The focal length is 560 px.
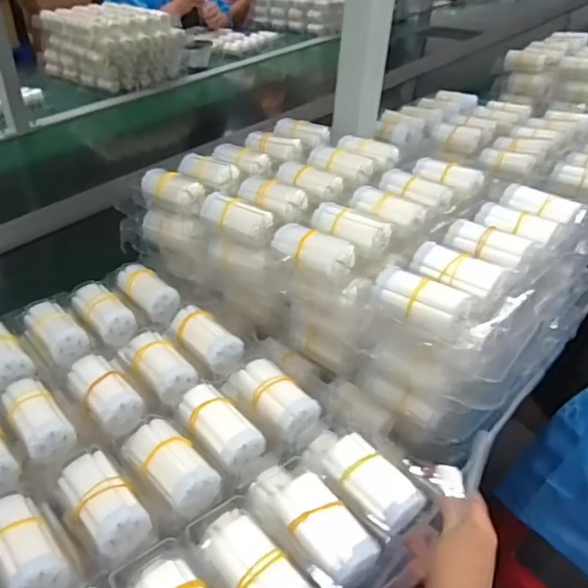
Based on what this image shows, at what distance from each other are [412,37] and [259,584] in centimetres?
238.4

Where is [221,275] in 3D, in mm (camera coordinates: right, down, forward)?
(-77, -17, 562)

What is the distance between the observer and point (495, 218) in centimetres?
51.9

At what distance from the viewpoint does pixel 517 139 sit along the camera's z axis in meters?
0.84

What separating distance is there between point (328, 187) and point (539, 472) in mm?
661

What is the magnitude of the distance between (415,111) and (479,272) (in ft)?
1.94

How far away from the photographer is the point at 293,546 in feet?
1.08

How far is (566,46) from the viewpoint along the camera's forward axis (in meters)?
1.19

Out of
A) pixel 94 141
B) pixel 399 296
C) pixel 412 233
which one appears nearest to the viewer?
pixel 399 296

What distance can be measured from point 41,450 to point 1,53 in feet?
3.48

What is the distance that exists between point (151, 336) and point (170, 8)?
1.65 metres

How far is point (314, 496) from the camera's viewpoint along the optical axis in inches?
13.57

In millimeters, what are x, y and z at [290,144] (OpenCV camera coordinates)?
(-10, -166, 652)

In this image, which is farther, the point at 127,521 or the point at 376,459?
the point at 376,459

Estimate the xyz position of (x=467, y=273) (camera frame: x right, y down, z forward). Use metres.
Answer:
(0.126, -0.013, 0.443)

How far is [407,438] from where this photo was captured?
0.51 m

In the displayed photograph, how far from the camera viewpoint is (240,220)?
50.1 centimetres

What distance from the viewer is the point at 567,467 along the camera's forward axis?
876 mm

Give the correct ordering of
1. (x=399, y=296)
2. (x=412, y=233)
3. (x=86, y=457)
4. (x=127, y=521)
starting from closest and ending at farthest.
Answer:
(x=127, y=521) → (x=86, y=457) → (x=399, y=296) → (x=412, y=233)

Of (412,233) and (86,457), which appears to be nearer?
(86,457)

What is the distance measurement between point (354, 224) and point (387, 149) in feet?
0.58

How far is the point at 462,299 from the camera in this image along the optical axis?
403mm

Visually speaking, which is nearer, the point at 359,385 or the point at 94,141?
the point at 359,385
